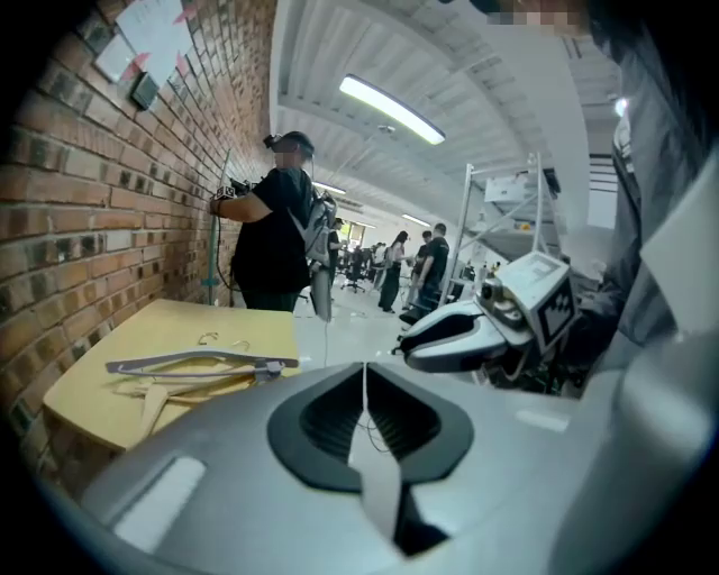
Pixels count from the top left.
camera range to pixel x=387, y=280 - 322.5cm.
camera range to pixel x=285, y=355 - 41.9cm.
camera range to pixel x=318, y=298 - 104.5cm.
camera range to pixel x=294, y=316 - 221.2cm.
